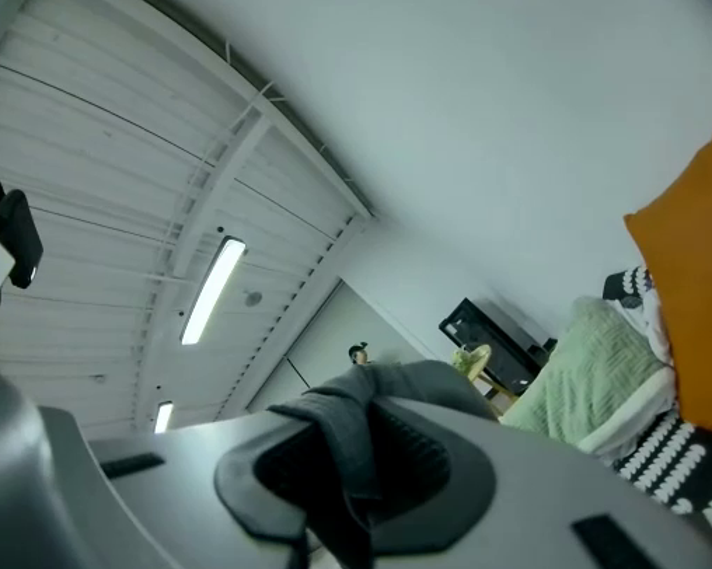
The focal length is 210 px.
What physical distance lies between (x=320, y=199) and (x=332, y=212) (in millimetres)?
275

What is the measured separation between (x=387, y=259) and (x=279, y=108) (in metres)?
1.788

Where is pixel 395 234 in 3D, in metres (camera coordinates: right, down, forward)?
(0.467, -0.587, 2.394)

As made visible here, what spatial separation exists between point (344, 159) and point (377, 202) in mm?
662

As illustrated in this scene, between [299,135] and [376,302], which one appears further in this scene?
[376,302]

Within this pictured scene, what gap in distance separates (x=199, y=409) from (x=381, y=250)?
3.768 meters

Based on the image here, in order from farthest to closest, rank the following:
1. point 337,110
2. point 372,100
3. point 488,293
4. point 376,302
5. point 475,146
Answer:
point 376,302 > point 488,293 > point 337,110 > point 372,100 > point 475,146

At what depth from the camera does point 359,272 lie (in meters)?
2.547

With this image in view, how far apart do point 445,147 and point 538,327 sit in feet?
5.809

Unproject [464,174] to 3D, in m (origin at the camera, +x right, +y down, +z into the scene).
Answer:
(0.446, -0.459, 0.754)

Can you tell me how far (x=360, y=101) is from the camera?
0.738m

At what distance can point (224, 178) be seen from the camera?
1.132 m

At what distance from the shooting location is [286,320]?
2.808 meters

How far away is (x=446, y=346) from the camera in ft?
6.496

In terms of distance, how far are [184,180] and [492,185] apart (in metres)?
1.728

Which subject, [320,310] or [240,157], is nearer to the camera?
[240,157]

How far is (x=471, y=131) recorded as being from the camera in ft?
1.715

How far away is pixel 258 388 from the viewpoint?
3042mm

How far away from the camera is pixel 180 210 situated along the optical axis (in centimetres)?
117.1

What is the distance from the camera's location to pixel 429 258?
216.5 centimetres

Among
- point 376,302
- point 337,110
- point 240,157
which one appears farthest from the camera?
point 376,302

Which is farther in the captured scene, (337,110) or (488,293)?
(488,293)

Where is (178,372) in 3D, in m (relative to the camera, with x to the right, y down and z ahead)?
(-2.106, 1.014, 1.913)
